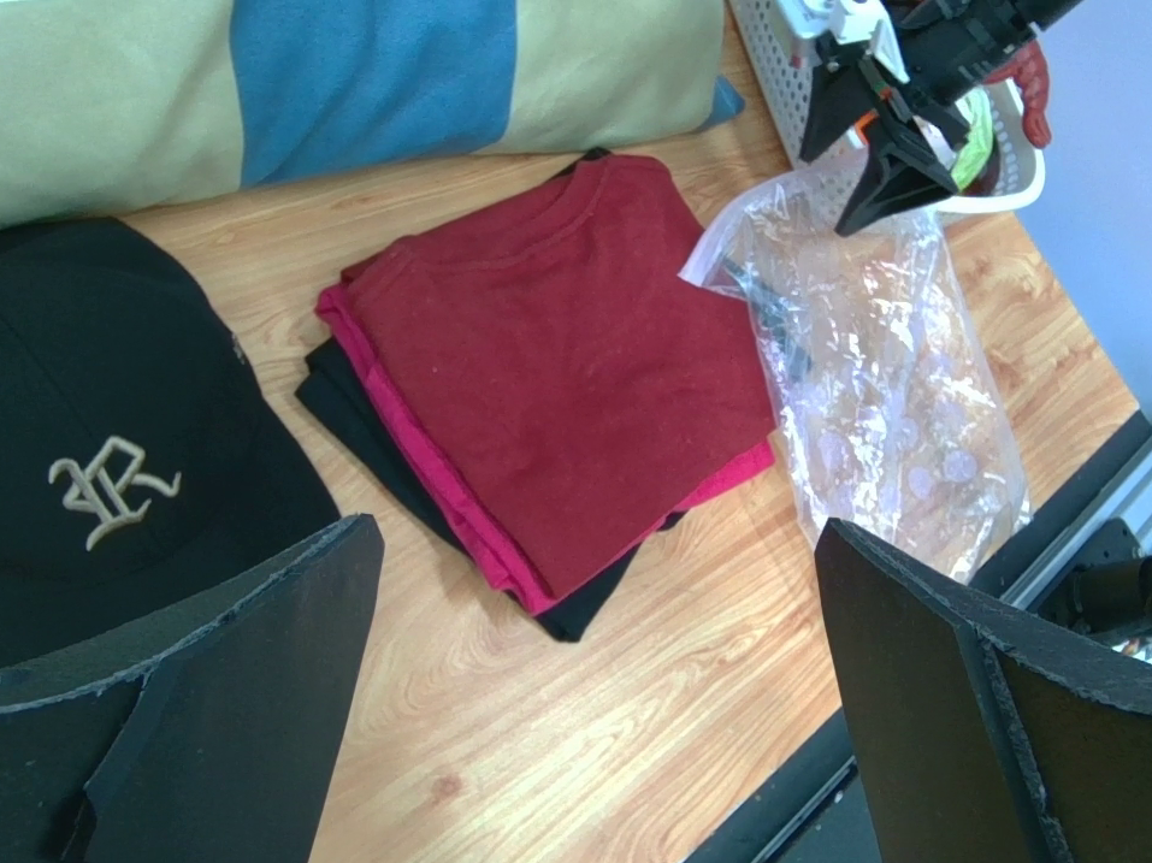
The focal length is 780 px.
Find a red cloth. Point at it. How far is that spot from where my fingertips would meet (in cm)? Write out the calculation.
Where the fingertips would meet: at (598, 540), depth ≈ 14.9 cm
Red cloth: at (572, 368), depth ≈ 47.3 cm
Ahead = object depth - fingertip depth = 47.3 - 14.9 = 32.4 cm
Right of the fingertips ≈ -1.7 cm
Down from the fingertips ≈ -6.2 cm
Straight-line distance = √(ahead² + right² + down²) = √(32.4² + (-1.7)² + (-6.2)²) = 33.0 cm
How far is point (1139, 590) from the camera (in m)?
0.589
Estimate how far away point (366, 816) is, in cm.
38.6
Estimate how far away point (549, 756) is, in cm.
43.3
